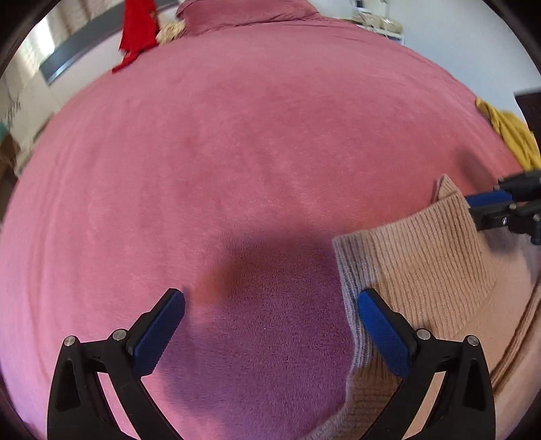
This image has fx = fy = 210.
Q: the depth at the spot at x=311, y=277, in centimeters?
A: It's about 12.4 centimeters away.
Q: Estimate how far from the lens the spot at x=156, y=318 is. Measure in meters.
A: 0.083 meters, roughly.
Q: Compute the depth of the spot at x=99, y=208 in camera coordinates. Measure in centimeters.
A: I'd say 16.6 centimeters.
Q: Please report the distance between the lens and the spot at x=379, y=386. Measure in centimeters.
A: Estimated at 8.4 centimeters.
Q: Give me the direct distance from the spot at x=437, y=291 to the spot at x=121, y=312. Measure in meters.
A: They're about 0.234 meters apart.
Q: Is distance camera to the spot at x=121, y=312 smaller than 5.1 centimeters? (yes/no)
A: No
